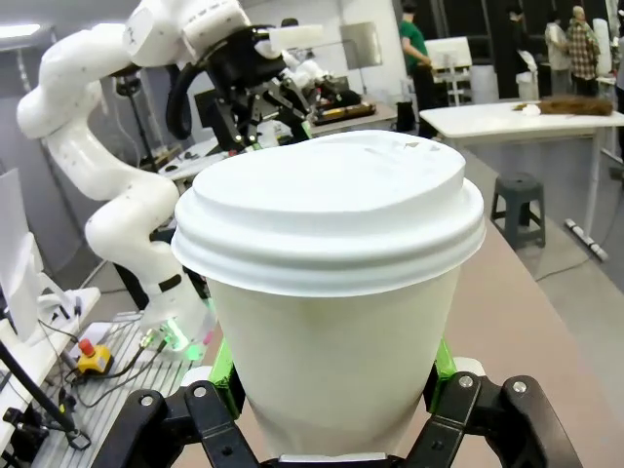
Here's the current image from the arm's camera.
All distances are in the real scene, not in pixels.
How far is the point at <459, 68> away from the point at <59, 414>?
distance from the point at <459, 68> to the point at <59, 414> is roughly 5.46 m

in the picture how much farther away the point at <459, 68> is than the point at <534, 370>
The depth of the point at <459, 68> minus the depth of the point at <534, 370> comes out to 3.99 m.

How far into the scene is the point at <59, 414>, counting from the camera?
In camera coordinates, the point at <59, 414> has a depth of 0.49 m.

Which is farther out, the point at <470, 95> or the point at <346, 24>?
Of the point at <470, 95> and the point at <346, 24>, the one sitting further away is the point at <346, 24>.

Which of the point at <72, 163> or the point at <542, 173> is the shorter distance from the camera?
Of the two, the point at <72, 163> and the point at <542, 173>, the one nearest the camera is the point at <72, 163>.

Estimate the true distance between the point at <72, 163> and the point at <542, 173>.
distance from the point at <72, 163> to the point at <542, 173> is roughly 3.60 m

